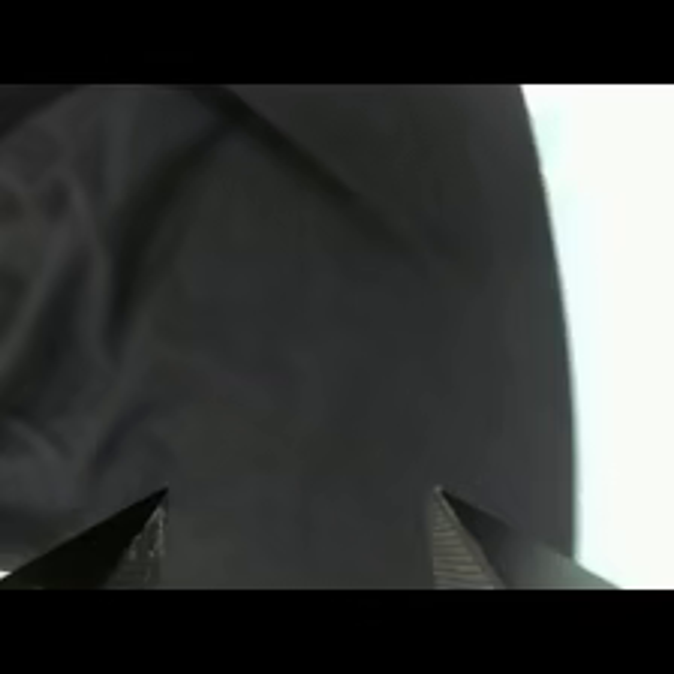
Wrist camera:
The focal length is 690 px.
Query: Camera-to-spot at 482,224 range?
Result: ~242 millimetres.
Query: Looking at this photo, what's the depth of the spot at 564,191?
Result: ~225 millimetres.
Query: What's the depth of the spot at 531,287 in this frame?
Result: ~240 millimetres.
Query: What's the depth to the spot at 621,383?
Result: ~233 millimetres.
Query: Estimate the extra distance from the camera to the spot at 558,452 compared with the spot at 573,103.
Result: ~35 millimetres.
